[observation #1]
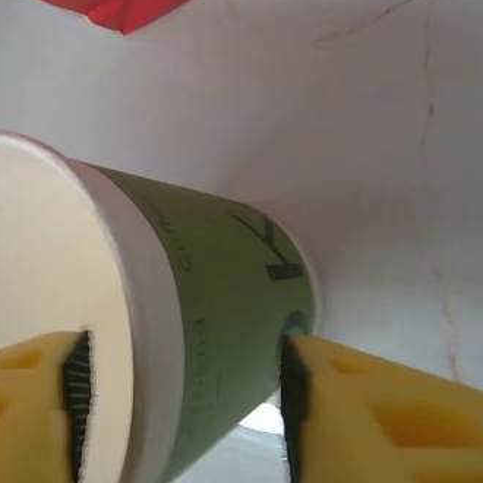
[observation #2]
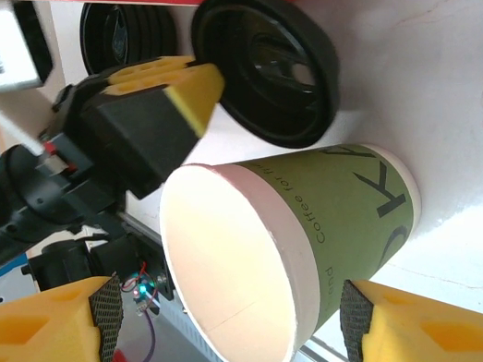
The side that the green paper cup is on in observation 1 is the left.
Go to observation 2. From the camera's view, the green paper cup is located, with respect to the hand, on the right.
